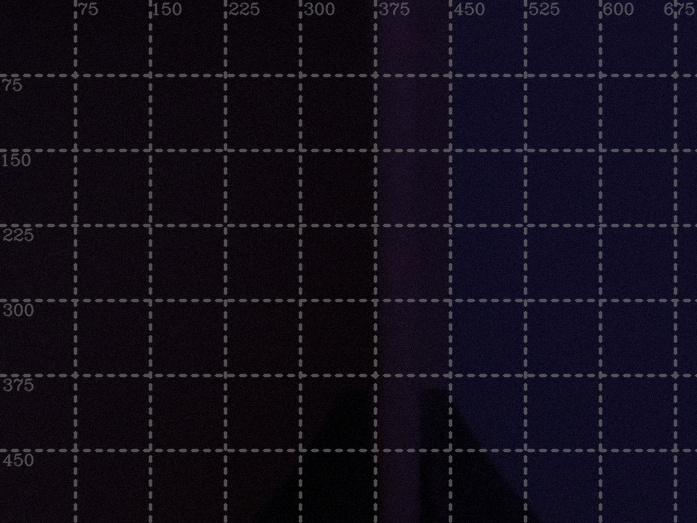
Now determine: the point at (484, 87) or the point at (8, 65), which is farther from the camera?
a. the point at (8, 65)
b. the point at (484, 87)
b
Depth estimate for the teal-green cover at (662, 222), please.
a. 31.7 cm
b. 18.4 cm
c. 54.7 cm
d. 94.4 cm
a
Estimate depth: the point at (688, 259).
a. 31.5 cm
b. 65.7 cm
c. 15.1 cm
a
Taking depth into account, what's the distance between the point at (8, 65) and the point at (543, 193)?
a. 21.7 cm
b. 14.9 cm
a
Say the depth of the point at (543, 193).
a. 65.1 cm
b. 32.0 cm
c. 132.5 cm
b
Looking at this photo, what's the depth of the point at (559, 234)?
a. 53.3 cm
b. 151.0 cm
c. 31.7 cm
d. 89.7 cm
c
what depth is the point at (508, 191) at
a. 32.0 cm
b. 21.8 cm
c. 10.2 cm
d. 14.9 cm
a
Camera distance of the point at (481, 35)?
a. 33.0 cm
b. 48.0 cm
a
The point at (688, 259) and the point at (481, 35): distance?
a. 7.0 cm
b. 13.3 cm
b
